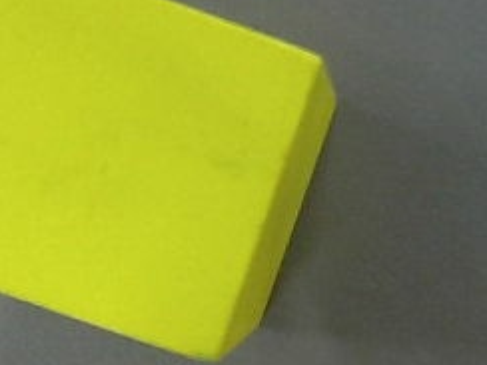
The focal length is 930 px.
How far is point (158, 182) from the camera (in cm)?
13.9
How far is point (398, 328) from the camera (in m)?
0.188
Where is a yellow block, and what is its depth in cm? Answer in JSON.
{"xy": [110, 180], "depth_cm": 13.9}
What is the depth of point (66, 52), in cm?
13.9
